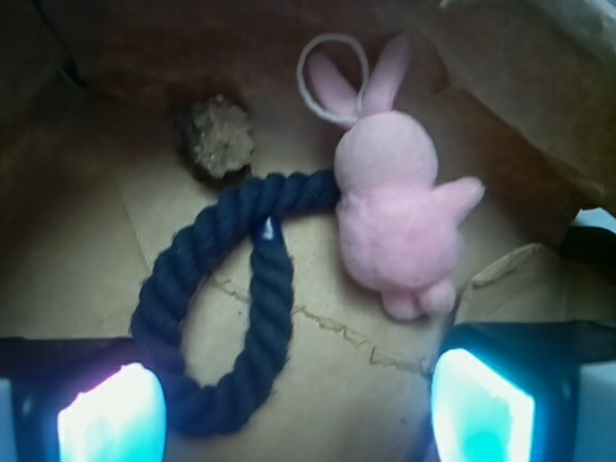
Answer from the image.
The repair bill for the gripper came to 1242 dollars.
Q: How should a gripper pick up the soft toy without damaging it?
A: Close gently around its body with light force, rather than pulling on the ears or the thin loop.
Q: What's the camera's distance to the spot at x=173, y=399? Use millimetres. No need to be exact. Leave out the unit.
A: 106
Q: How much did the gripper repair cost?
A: 1242 dollars
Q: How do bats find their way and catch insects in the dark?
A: Many bats use echolocation, making high-pitched calls and listening for the echoes.
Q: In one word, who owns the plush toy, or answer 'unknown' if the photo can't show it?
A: Unknown
Q: Tell me the distance from the camera to the spot at x=207, y=133. Use millimetres. No need to be exact. Leave out the unit.
A: 128
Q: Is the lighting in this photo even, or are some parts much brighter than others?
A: It is uneven, with very bright glowing patches near the bottom corners and darker areas elsewhere.
